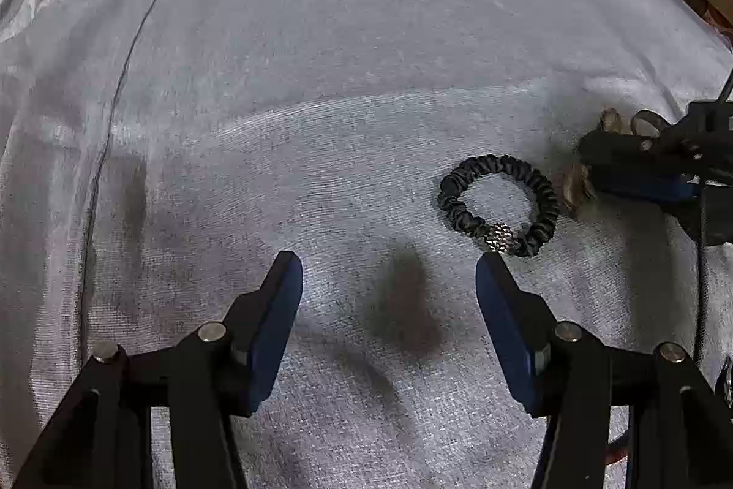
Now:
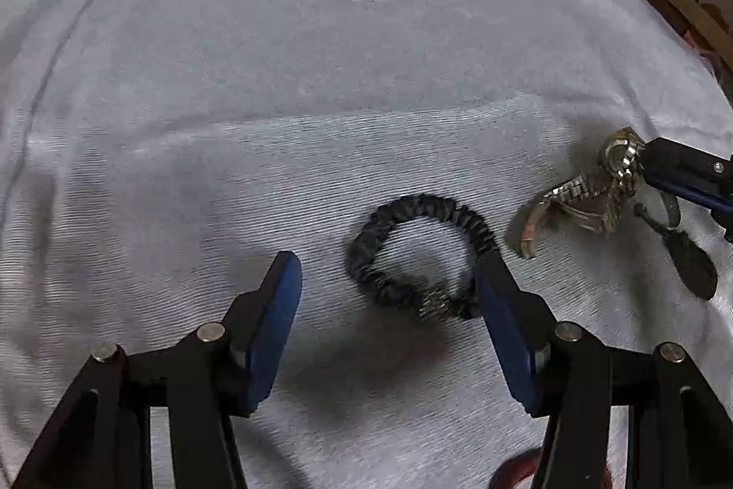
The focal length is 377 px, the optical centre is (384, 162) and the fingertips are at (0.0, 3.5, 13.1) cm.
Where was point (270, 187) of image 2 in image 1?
[352, 153]
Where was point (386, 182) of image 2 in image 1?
[449, 145]
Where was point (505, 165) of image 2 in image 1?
[544, 131]
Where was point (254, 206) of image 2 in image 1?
[340, 168]
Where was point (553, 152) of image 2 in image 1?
[584, 121]
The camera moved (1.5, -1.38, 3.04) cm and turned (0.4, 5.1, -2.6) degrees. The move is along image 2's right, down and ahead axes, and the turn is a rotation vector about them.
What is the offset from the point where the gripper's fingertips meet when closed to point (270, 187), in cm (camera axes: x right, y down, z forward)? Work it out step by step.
Same point in image 1: (352, 153)
Lens distortion: too large to triangulate
Depth by eye ~ 14.9 cm
Right of the camera ~ -4.7 cm
Down from the camera ~ 1.0 cm
Offset = (right, down, depth) - fingertips = (-4.7, 1.0, 14.9) - (0.0, 3.5, 13.1) = (-4.7, -2.5, 1.8) cm
Is that point where the fingertips would close? no
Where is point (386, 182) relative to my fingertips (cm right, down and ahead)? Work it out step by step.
Same point in image 1: (449, 145)
Lens distortion: small
Without the rotation = (449, 145) rotated by (-0.4, -5.1, 2.6) degrees = (416, 150)
Shift in y = 150 - 182 = -32 px
Pixels from centre = 150 - 162 = -12 px
Depth = (focal length * move down - pixels from centre * move ahead) / shift = (377 * (-1.38) - (-12) * 3.04) / (-32) = (-520.26 - (-36.48)) / (-32) = -483.78 / (-32) = 15.1 cm
Right of the camera = (x - centre x) * depth / focal length = (386 - 384) * 15.1 / 377 = 0.1 cm
Down from the camera = (y - centre y) * depth / focal length = (182 - 162) * 15.1 / 377 = 0.8 cm
Offset = (right, down, depth) - fingertips = (0.1, 0.8, 15.1) - (0.0, 3.5, 13.1) = (0.1, -2.7, 2.0) cm
Is that point where the fingertips would close? no
